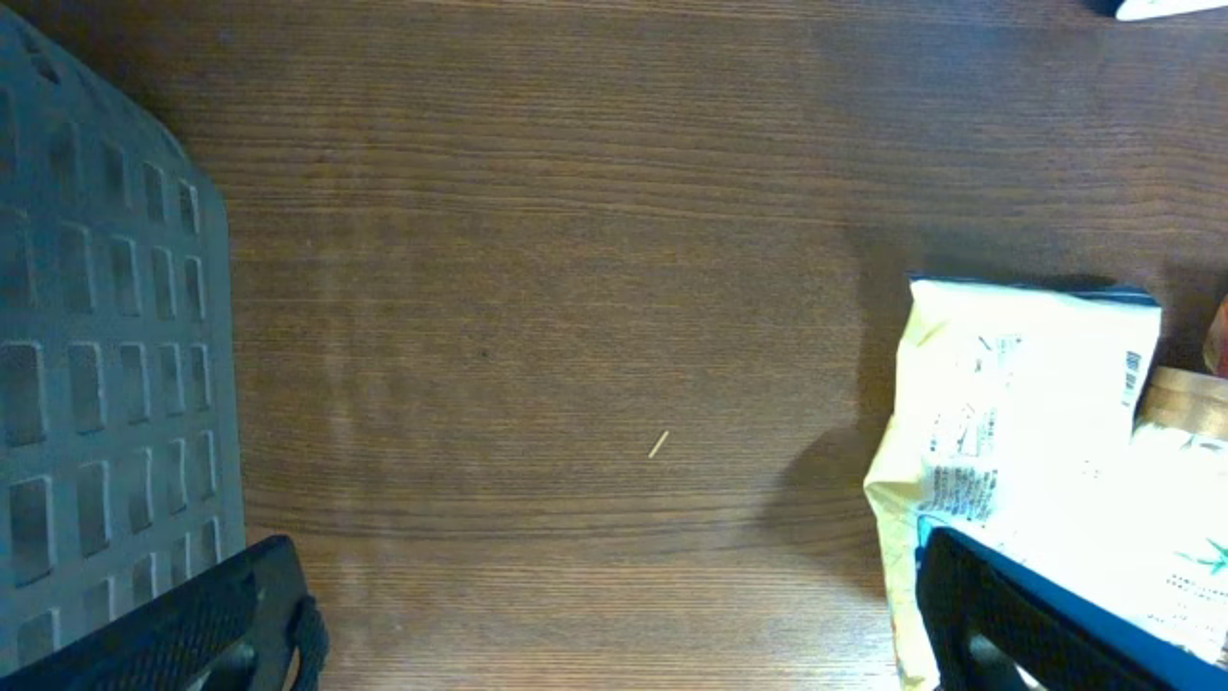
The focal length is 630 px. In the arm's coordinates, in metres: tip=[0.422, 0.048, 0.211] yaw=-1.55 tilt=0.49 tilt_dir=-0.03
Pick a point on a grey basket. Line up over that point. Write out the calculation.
Grey basket: at (121, 496)
Spot straight below the gripper: (602, 427)
Error right in the image ~ -0.158 m
Error up in the image ~ -0.013 m
Image right, in the arm's axes = (cos(yaw), sin(yaw)) = (cos(-1.55), sin(-1.55)) = (0.021, -1.000)
Image up, in the arm's axes = (-sin(yaw), cos(yaw)) = (1.000, 0.021)
Move = error right * image right + error up * image up = -0.158 * (0.021, -1.000) + (-0.013) * (1.000, 0.021) = (-0.016, 0.158) m
Goal = tip + move = (0.422, 0.048) + (-0.016, 0.158) = (0.406, 0.206) m
Distance to move = sqrt((-0.016)**2 + 0.158**2) = 0.159 m
Lined up before moving (within 0.02 m)? 0.159 >= 0.02, so no
